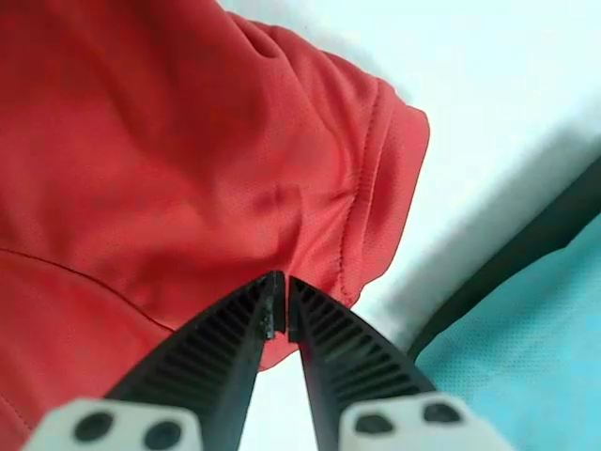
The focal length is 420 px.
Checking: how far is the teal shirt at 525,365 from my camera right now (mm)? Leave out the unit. 154
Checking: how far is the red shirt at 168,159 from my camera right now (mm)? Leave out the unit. 153
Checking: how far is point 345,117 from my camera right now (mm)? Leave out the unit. 150
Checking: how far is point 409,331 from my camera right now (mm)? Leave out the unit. 193
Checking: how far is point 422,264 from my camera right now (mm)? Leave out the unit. 184
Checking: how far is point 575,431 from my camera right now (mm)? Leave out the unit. 173
